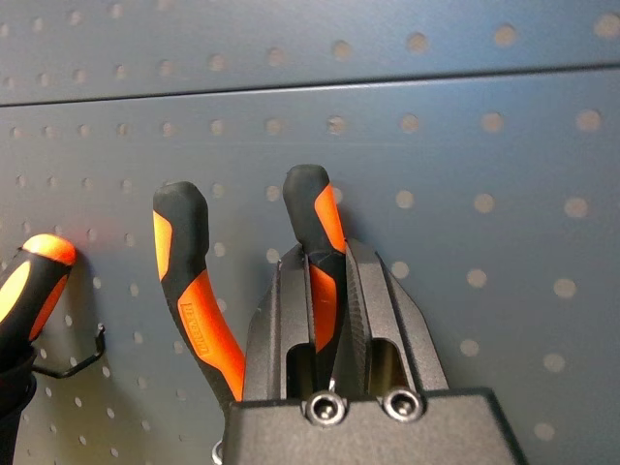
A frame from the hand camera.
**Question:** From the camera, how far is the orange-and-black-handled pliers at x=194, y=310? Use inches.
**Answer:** 4.6

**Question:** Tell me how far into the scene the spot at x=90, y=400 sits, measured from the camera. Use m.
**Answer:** 0.222

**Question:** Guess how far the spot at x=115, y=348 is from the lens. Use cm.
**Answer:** 20.6

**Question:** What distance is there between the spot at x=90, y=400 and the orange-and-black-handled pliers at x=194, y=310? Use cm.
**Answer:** 15.8

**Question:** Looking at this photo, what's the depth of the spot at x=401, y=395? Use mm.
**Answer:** 63

